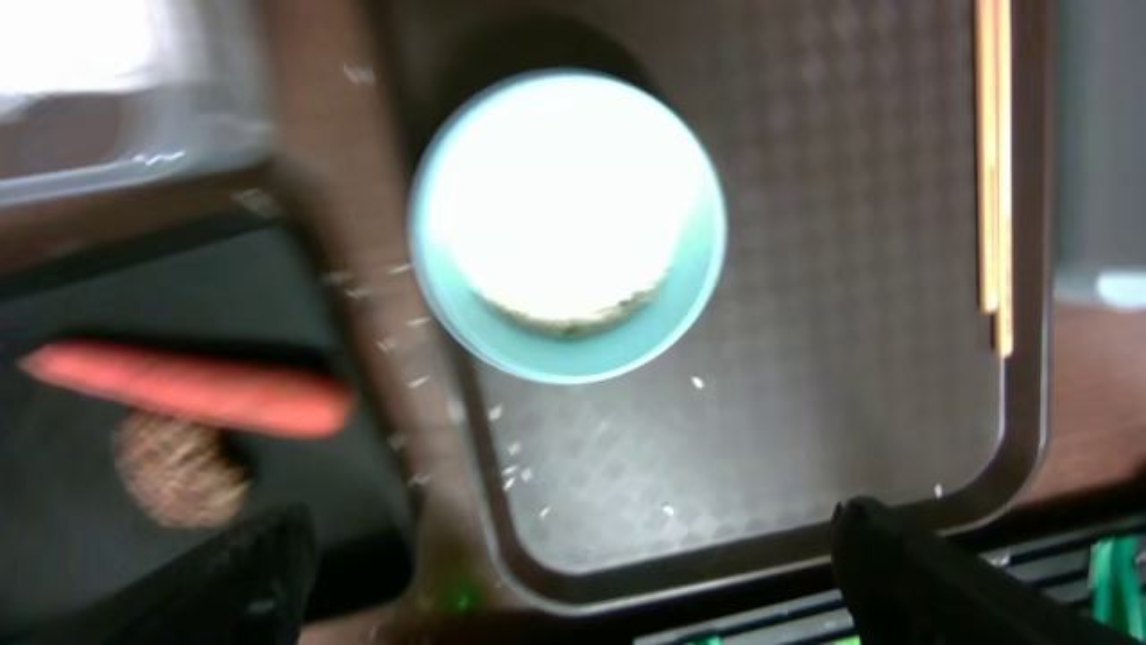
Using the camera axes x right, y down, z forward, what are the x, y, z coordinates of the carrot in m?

(-0.135, 0.035, 0.255)

